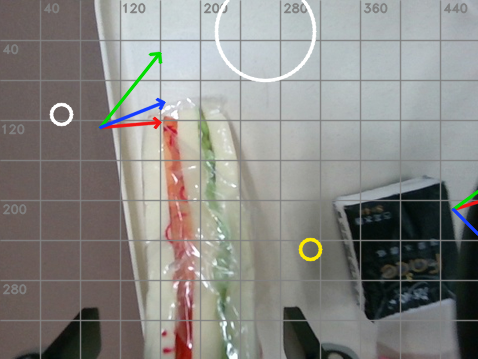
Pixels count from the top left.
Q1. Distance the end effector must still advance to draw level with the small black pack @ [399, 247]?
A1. 0.7 inches

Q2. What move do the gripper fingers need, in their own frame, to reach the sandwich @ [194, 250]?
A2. Right: 0.0 inches, up: 1.3 inches, back: 0.4 inches

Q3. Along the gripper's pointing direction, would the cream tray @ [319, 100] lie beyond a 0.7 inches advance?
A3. Yes

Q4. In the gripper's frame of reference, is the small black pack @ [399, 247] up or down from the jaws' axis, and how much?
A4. Up: 1.1 inches

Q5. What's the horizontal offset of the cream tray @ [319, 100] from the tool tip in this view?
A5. Right: 2.8 inches

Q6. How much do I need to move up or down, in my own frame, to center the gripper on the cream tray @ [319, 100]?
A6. Up: 4.2 inches

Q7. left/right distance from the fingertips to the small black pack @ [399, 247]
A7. Right: 4.2 inches

